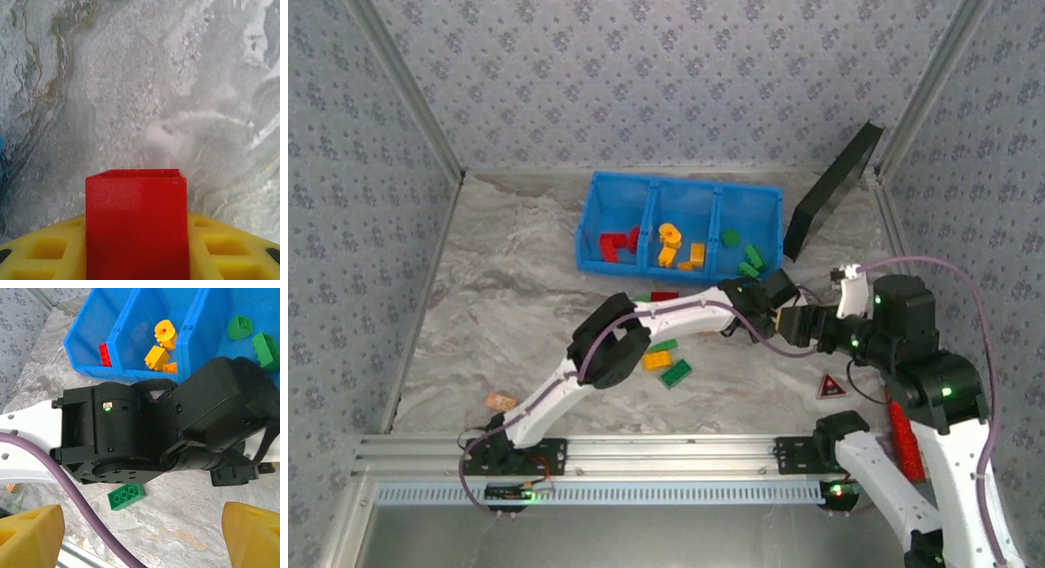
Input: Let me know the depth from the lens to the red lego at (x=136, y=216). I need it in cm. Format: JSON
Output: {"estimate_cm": 6.3}
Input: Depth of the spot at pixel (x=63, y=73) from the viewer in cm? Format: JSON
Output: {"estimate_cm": 11.3}
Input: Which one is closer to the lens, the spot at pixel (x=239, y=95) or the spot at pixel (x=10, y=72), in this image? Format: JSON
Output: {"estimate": "spot at pixel (x=239, y=95)"}
